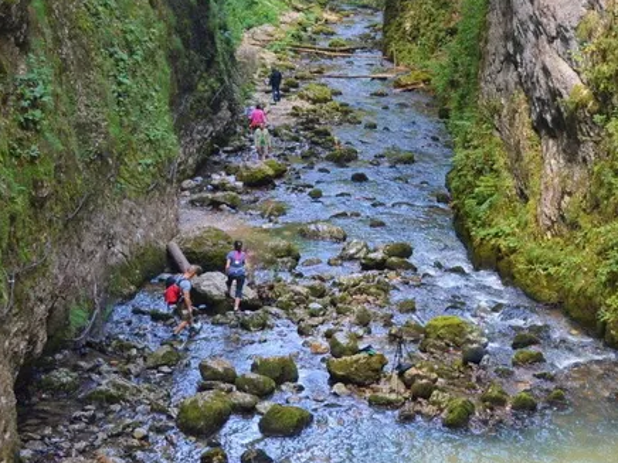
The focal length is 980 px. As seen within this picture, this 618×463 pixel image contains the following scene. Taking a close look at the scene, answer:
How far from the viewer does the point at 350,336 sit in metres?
16.5

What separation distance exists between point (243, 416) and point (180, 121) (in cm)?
1086

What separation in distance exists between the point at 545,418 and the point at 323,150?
569 inches

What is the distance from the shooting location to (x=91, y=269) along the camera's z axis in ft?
53.9

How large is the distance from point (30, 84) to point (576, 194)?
9.67 metres

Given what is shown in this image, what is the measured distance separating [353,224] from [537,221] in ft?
15.5

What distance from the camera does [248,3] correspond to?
3917 cm

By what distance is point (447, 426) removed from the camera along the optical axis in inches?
550

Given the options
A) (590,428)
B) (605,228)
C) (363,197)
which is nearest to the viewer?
(590,428)

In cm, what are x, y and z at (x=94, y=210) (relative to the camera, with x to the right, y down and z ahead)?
(-336, -30, 1665)

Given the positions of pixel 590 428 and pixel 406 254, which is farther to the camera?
pixel 406 254

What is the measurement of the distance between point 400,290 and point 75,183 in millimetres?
6311

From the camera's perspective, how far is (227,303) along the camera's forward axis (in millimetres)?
17862

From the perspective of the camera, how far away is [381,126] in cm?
2974

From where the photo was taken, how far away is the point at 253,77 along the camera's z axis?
33.1 metres

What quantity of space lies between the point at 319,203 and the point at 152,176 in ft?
17.2

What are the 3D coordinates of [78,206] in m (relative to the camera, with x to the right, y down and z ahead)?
(-3.41, -0.35, 15.77)

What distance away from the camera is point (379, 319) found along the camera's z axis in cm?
1740

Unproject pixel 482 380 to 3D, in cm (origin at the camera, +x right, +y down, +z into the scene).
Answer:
(274, 235, 1510)

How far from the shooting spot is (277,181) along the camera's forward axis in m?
24.9

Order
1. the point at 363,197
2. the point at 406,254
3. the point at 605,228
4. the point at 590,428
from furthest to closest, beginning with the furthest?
1. the point at 363,197
2. the point at 406,254
3. the point at 605,228
4. the point at 590,428

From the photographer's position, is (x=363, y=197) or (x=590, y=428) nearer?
(x=590, y=428)
